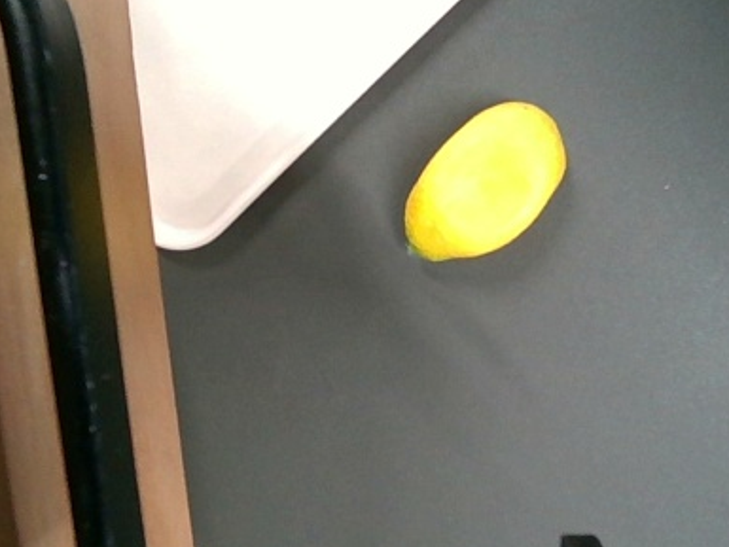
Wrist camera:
(1) Where in the image do you see the thin black bar handle, and how far from the camera (in mm)?
Solution: (74, 298), 114 millimetres
(2) Where along the depth axis is the surface at (656, 517), counting from the camera (mm)? Tell me briefly.
Solution: It's 370 millimetres away.
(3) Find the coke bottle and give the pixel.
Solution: This photo doesn't show any coke bottle.
